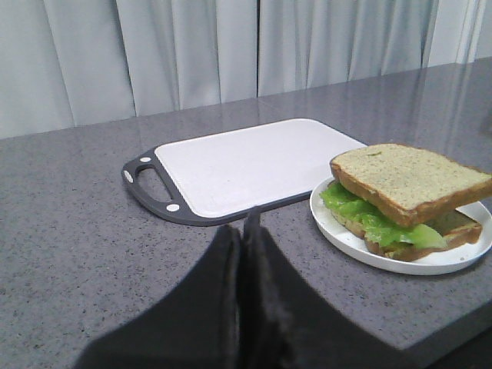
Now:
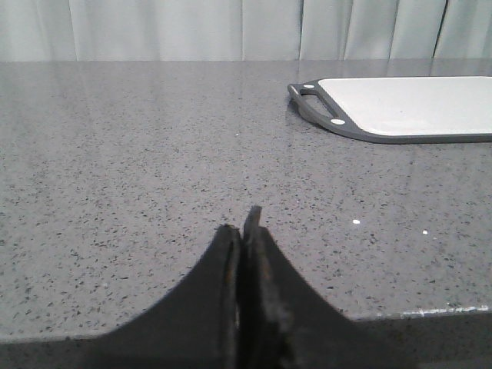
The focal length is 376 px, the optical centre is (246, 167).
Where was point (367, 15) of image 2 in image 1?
[193, 68]
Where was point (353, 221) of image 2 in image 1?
hidden
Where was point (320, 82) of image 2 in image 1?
[156, 151]
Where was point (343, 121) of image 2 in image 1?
[178, 206]
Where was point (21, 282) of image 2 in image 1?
out of view
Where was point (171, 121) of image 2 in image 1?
out of view
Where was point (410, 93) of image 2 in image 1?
[237, 152]
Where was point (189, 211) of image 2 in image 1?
out of view
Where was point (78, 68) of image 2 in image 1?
out of view
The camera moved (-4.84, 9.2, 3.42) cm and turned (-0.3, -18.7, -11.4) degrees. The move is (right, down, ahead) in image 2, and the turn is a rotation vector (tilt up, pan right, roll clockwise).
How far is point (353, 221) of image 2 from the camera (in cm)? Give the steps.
Same point in image 1: hidden, so can't triangulate
Estimated depth ~ 25.8 cm
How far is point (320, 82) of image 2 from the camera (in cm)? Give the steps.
Same point in image 1: (156, 151)
Lens distortion: small
With the camera's turn undone = (156, 151) rotated by (0.3, 18.7, 11.4) degrees = (285, 144)
Shift in y = 144 - 82 = 62 px
Pixels from centre = 144 - 167 = -23 px
Depth = (focal length * move down - pixels from centre * move ahead) / shift = (376 * 9.2 - (-23) * 3.42) / 62 = (3459.2 - (-78.66)) / 62 = 3537.86 / 62 = 57.1 cm
